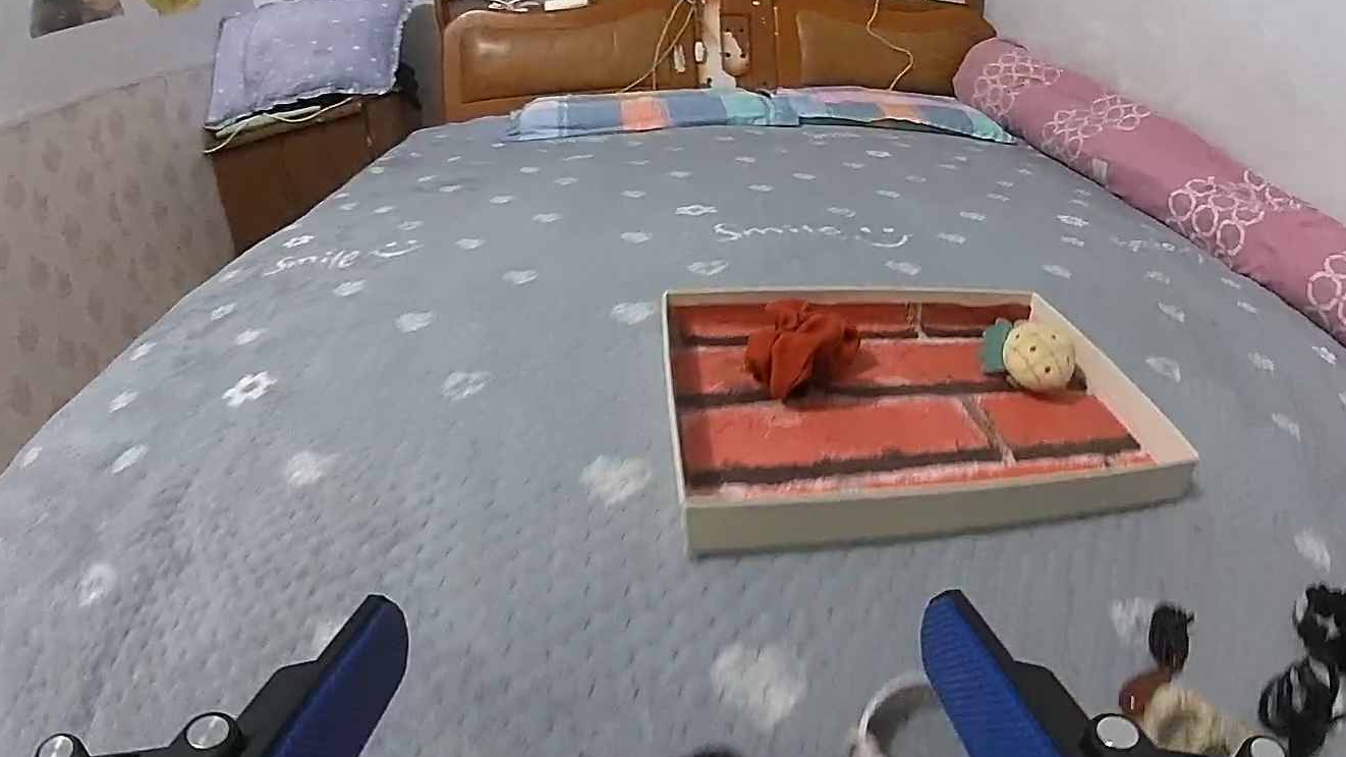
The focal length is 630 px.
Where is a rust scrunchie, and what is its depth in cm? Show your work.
Pixel: (810, 343)
Opposite edges: (774, 398), (824, 309)
Span in the image = √((824 − 774)² + (398 − 309)²) = 102 px
Actual span ≈ 6.5 cm
Depth = focal length × actual span / span in the image = 630 × 6.5 / 102 = 40.1 cm
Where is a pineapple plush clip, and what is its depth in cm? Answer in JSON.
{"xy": [1036, 358], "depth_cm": 38.9}
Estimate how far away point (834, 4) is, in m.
1.582
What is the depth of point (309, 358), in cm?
49.4
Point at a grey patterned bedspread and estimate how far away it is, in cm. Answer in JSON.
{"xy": [414, 398], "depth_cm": 43.0}
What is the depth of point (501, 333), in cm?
51.3
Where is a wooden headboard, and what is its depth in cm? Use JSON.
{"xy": [771, 7], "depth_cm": 159.3}
